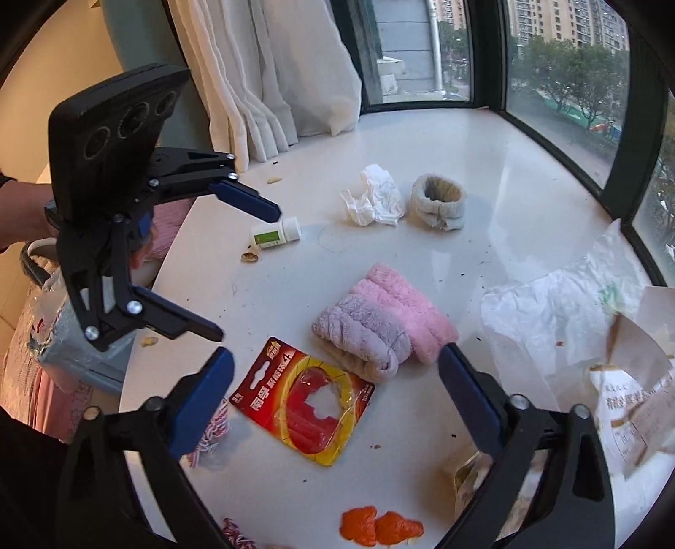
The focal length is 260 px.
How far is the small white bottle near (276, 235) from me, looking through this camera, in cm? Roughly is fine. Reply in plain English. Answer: Looks like 31 centimetres.
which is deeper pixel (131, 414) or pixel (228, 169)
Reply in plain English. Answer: Pixel (228, 169) is farther.
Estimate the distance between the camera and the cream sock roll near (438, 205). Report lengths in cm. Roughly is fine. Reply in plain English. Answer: Roughly 27 centimetres from the viewpoint.
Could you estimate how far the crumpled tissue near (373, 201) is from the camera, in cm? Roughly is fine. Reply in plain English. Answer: The camera is 32 centimetres from the crumpled tissue near (373, 201).
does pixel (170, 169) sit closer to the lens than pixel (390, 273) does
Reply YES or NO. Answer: YES.
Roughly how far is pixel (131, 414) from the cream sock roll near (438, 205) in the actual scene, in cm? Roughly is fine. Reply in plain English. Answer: It's about 31 centimetres.
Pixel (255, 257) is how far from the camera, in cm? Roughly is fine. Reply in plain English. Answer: Maybe 33 centimetres.
